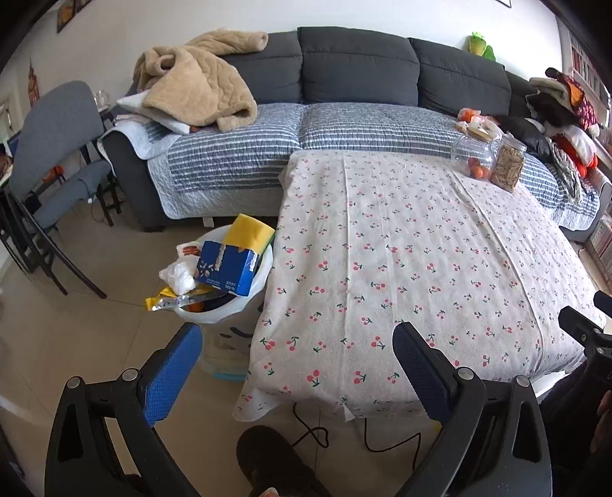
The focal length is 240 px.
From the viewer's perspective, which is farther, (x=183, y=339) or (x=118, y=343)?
(x=118, y=343)

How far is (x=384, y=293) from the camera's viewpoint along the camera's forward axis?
280 millimetres

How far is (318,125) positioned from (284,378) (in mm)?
687

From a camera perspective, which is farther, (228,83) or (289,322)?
(228,83)

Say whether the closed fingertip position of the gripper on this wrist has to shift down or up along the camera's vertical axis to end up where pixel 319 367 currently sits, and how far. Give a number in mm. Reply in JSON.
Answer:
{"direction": "down", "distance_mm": 78}

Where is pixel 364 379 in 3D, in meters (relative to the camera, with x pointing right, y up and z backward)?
(0.066, -0.123, -0.208)

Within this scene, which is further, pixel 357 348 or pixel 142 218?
pixel 142 218

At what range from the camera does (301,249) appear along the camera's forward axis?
35.6 centimetres

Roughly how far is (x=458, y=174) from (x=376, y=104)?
1.919 feet

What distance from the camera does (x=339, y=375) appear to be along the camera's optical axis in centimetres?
21.5

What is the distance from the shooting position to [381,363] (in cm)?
21.7

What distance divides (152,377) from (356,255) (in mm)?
302

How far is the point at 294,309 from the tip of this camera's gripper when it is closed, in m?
0.153

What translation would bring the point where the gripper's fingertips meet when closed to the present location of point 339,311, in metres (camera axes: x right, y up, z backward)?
(0.047, -0.027, -0.137)

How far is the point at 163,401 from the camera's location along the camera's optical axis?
0.062 m

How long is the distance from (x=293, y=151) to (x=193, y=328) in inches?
24.66

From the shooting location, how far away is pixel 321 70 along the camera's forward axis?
32.11 inches

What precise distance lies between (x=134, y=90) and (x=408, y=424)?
1.599m

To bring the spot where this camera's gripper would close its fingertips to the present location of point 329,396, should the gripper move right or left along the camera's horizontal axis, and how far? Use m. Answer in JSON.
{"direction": "right", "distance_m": 0.030}

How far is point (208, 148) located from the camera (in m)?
0.640

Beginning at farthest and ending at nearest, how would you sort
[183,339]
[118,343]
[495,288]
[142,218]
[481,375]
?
[142,218] → [118,343] → [495,288] → [481,375] → [183,339]

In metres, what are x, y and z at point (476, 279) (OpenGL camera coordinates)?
(0.262, -0.032, -0.276)

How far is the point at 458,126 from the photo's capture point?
591 millimetres

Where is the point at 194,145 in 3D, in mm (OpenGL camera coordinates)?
(-340, 364, -643)

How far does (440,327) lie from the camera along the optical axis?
23.5 centimetres

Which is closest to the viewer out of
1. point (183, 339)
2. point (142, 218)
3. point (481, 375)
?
point (183, 339)

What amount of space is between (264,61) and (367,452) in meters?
1.442
